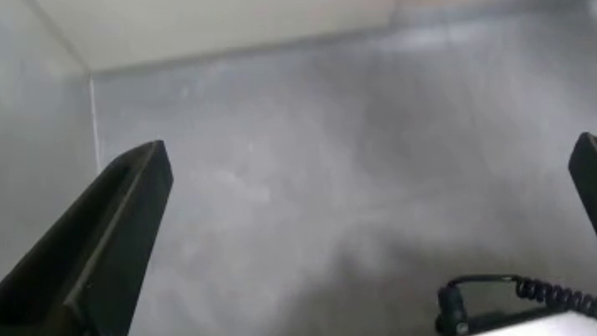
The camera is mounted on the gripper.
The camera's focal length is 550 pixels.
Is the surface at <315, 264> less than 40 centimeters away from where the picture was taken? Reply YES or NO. NO
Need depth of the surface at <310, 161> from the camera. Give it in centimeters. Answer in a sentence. I'd estimate 79.0 centimeters.
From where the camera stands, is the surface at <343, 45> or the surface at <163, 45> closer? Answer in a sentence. The surface at <163, 45> is closer.
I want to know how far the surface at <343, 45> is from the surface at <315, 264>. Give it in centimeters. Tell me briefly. About 33.6 centimeters apart.
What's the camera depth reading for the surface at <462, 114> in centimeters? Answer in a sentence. I'd estimate 81.1 centimeters.
